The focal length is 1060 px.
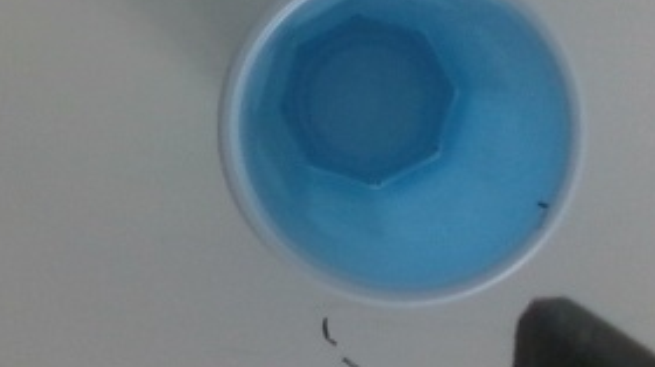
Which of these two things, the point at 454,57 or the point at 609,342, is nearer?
the point at 609,342

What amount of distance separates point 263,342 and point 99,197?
6.1 centimetres

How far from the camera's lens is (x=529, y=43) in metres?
0.239

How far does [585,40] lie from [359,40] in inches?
2.34

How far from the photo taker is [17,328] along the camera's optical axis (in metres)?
0.298

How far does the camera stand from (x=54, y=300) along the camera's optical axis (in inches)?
11.71

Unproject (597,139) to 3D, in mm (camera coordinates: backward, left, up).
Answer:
(-298, -71, 12)

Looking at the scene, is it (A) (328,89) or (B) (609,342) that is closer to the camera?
(B) (609,342)

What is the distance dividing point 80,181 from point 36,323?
0.142 ft

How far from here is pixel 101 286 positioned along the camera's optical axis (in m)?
0.297

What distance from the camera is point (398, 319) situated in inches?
11.89

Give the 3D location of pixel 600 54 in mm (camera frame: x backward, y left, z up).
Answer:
(-295, -71, 35)

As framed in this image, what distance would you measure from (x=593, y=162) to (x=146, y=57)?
0.124 meters

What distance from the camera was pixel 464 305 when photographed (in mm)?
302

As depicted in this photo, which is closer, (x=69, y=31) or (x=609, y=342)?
(x=609, y=342)

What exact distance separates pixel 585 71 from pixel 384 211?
67mm

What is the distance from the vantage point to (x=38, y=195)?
29.4 cm

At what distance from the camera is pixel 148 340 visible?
300 millimetres

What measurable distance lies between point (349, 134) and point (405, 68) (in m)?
0.023

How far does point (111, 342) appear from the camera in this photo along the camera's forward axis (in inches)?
11.78

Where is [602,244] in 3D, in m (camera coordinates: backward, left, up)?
(-0.301, -0.072, -0.016)
